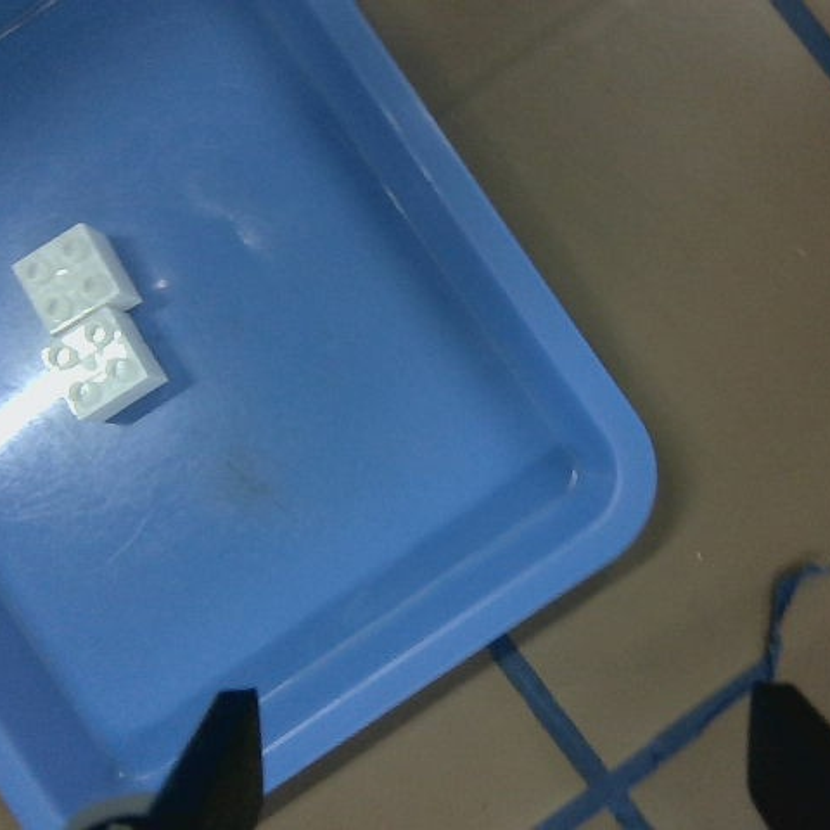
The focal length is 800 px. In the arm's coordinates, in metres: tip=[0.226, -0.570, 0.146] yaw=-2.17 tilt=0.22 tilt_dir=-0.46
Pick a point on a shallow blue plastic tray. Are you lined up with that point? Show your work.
Shallow blue plastic tray: at (386, 457)
Spot straight below the gripper: (488, 616)
Offset right in the image ≈ -0.037 m
Offset up in the image ≈ 0.058 m
Image right, in the arm's axes = (cos(yaw), sin(yaw)) = (cos(-2.17), sin(-2.17)) = (-0.564, -0.826)
Image up, in the arm's axes = (-sin(yaw), cos(yaw)) = (0.826, -0.564)
Move = offset right × image right + offset up × image up = -0.037 × (-0.564, -0.826) + 0.058 × (0.826, -0.564) = (0.069, -0.002) m
Target = tip + move = (0.226, -0.570) + (0.069, -0.002) = (0.295, -0.572) m
Length of the move = √(0.069² + (-0.002)²) = 0.069 m
Lined up (within 0.02 m)? 0.069 ≥ 0.02, so no
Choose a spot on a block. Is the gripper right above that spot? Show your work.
Block: at (75, 275)
Spot straight below the gripper: (488, 616)
Offset right in the image ≈ -0.151 m
Offset up in the image ≈ 0.128 m
Image right, in the arm's axes = (cos(yaw), sin(yaw)) = (cos(-2.17), sin(-2.17)) = (-0.564, -0.826)
Image up, in the arm's axes = (-sin(yaw), cos(yaw)) = (0.826, -0.564)
Move = offset right × image right + offset up × image up = -0.151 × (-0.564, -0.826) + 0.128 × (0.826, -0.564) = (0.191, 0.053) m
Target = tip + move = (0.226, -0.570) + (0.191, 0.053) = (0.417, -0.517) m
Length of the move = √(0.191² + 0.053²) = 0.198 m
Lined up (within 0.02 m)? 0.198 ≥ 0.02, so no
